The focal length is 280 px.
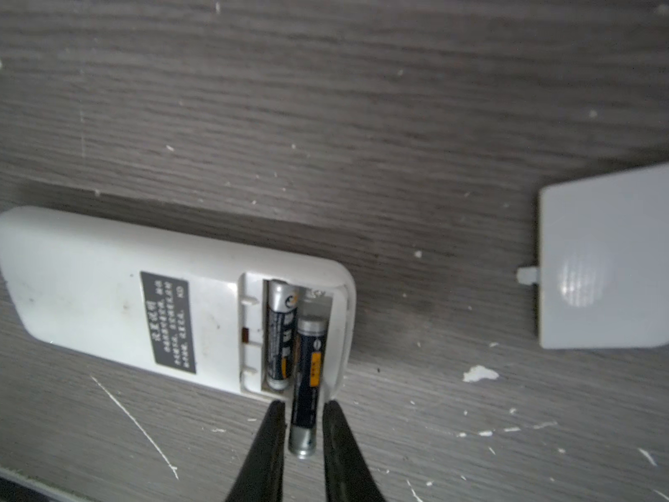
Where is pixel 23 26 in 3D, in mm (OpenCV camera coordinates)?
(-95, -65, 78)

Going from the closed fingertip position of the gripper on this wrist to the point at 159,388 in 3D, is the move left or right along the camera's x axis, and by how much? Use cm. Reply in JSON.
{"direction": "left", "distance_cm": 7.6}

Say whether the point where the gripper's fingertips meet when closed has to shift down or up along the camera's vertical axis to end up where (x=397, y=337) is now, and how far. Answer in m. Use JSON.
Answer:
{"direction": "up", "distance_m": 0.022}

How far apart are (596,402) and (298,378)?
0.101 m

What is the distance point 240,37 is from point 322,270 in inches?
2.52

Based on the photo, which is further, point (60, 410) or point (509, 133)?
point (60, 410)

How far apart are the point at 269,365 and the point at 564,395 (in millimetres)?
102

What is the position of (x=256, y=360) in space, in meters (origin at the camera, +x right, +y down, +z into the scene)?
(-0.027, 0.036, 0.095)

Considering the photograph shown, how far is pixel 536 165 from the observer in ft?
0.260

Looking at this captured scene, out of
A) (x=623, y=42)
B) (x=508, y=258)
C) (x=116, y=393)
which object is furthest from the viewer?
(x=116, y=393)

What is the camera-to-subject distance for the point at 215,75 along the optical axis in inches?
3.07

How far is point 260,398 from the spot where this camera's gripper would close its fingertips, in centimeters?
1.8

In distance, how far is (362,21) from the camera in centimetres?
7.1

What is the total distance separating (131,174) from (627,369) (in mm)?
173

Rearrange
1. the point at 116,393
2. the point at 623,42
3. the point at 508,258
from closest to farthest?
1. the point at 623,42
2. the point at 508,258
3. the point at 116,393

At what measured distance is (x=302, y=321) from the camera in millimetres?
87

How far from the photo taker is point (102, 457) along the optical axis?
0.163 metres

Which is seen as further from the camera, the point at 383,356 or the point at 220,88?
the point at 383,356

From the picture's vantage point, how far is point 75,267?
8.7 centimetres

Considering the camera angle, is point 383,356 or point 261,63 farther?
point 383,356

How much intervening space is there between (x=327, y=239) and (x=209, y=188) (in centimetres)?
4.2

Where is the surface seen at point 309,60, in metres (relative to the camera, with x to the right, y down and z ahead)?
(-0.007, -0.047, 0.075)

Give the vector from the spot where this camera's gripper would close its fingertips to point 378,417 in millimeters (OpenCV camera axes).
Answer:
(28, 14, 26)

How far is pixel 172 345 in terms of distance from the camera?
0.305 ft

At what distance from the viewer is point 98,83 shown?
0.082m

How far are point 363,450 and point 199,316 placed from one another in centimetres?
6.0

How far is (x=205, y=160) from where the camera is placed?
0.087 m
